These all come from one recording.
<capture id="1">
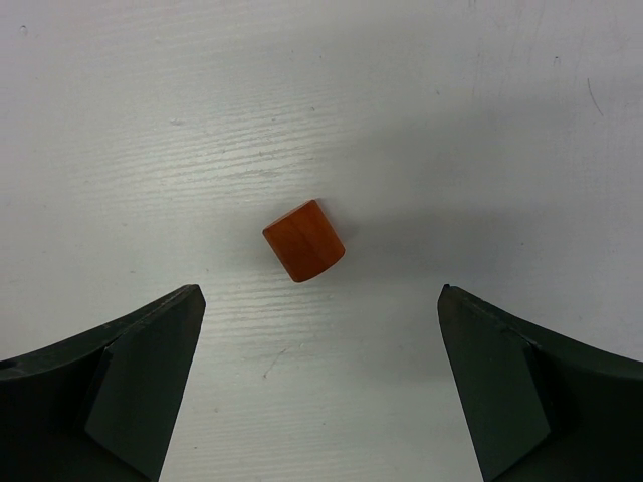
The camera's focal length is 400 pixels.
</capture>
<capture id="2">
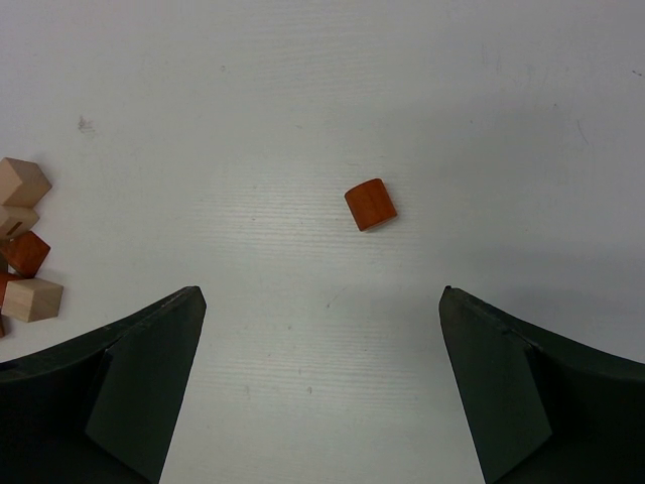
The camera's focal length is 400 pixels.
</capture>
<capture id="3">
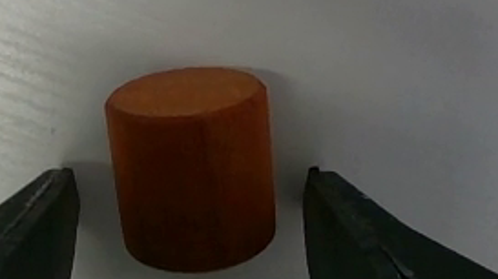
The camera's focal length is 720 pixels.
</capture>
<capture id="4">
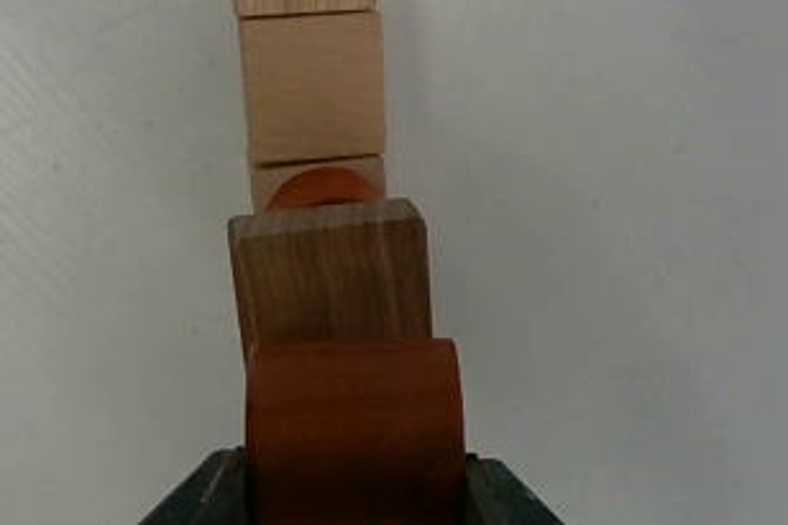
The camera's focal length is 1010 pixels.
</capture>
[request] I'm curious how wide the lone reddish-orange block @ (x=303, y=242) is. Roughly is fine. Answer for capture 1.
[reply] around 3 cm
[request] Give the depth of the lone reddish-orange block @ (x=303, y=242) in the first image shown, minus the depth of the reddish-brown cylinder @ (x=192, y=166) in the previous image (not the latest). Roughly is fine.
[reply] 5 cm
